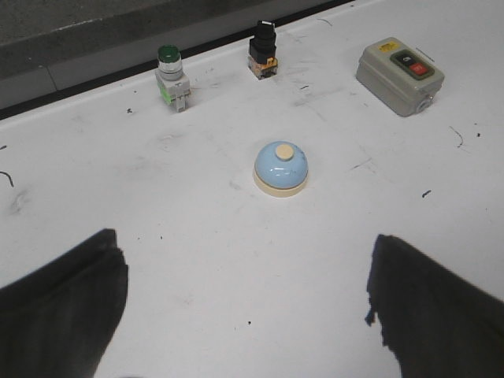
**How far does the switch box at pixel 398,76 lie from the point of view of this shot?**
48 cm.

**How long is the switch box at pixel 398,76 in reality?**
11 cm.

